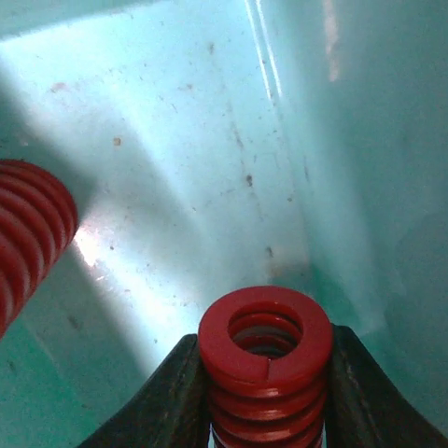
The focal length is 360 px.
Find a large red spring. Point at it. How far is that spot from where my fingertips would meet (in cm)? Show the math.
Where the fingertips would meet: pixel (260, 347), depth ≈ 9.6 cm
Large red spring: pixel (264, 335), depth ≈ 9.3 cm
Forward = object depth − fingertip depth = 9.3 − 9.6 = -0.3 cm
Right of the fingertips ≈ 0.1 cm
Down from the fingertips ≈ -0.4 cm
Distance = √(forward² + right² + down²) = √((-0.3)² + 0.1² + (-0.4)²) = 0.5 cm
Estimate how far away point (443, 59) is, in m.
0.107
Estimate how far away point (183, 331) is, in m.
0.122
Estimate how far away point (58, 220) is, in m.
0.087
